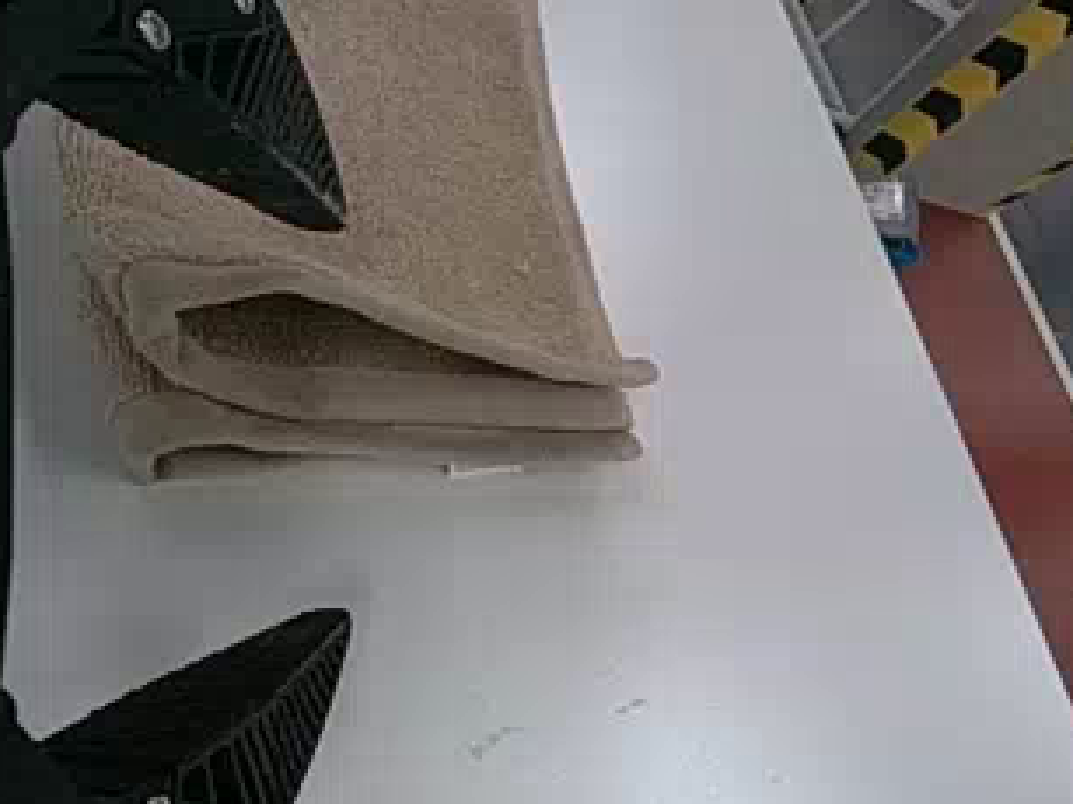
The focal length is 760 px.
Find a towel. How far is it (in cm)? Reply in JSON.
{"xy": [312, 323], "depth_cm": 23.1}
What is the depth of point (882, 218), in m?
2.107
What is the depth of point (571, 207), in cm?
31.1
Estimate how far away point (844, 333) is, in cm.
41.5
